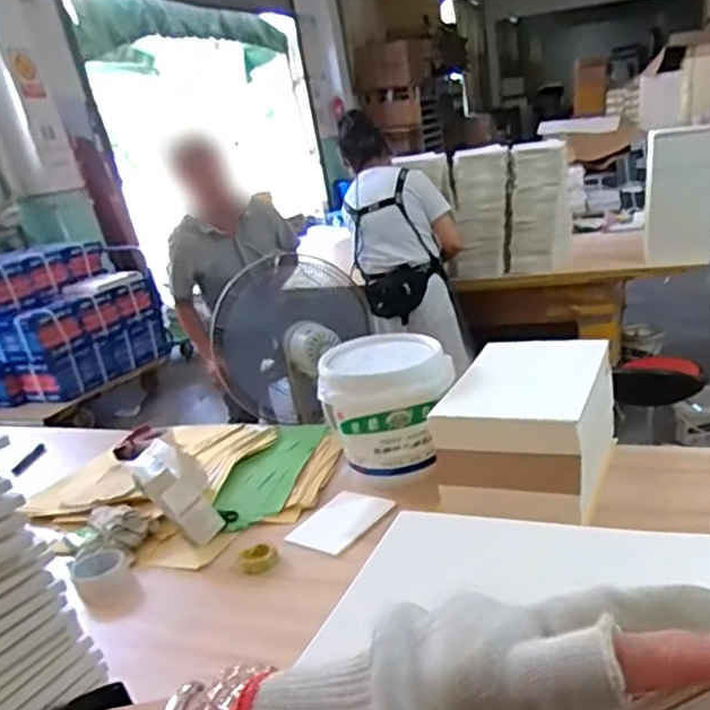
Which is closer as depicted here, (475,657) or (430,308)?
(475,657)

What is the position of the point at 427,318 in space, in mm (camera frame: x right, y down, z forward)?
(298, -136, 2692)

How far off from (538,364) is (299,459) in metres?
0.588

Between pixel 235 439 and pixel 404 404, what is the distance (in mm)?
512

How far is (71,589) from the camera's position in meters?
1.236

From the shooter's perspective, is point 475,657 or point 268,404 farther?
point 268,404

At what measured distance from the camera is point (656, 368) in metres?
2.144

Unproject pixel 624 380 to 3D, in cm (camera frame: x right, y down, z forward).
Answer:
(88.4, 7.8, 211.8)

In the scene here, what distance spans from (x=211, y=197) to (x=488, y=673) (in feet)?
8.601

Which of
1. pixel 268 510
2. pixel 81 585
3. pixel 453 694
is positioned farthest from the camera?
pixel 268 510

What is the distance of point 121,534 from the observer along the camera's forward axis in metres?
1.332

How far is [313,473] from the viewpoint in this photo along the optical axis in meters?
1.479

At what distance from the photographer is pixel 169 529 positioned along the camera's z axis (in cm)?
137.8

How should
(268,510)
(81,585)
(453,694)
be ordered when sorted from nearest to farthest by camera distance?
(453,694), (81,585), (268,510)

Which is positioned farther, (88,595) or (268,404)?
(268,404)

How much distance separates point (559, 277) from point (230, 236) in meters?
1.334

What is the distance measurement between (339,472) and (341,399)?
0.205m

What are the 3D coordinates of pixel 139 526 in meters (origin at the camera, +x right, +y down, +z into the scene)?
(-0.413, 0.340, 1.363)

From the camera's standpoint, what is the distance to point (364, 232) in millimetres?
2658

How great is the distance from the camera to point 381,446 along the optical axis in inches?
52.56

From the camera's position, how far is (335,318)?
2.024 m

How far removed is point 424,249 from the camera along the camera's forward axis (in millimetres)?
2680

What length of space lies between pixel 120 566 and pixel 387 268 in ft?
5.493
